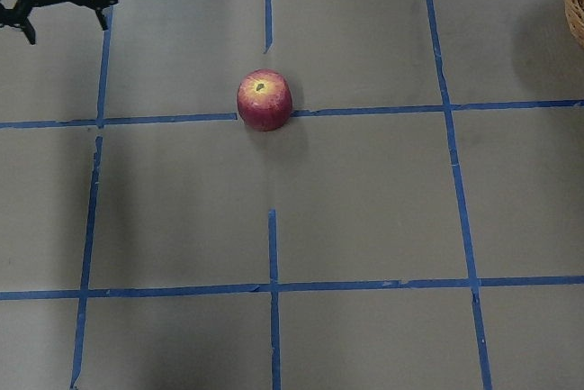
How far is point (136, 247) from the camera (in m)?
0.82
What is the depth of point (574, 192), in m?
0.81
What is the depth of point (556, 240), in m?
0.80
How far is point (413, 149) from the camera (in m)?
0.85
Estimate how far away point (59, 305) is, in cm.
79.2
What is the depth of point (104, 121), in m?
0.90
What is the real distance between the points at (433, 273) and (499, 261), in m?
0.09
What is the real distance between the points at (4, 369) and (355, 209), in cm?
47.9
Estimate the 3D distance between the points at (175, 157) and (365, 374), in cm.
36.8
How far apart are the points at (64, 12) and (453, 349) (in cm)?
73.2
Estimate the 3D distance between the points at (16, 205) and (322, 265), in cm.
41.8
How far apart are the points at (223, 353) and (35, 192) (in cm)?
33.6
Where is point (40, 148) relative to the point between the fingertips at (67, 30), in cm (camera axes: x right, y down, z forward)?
-6.6, 15.3, 8.8
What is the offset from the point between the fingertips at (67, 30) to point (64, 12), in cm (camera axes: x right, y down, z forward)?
-6.1, -5.6, 18.5
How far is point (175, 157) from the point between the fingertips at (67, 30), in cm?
22.0
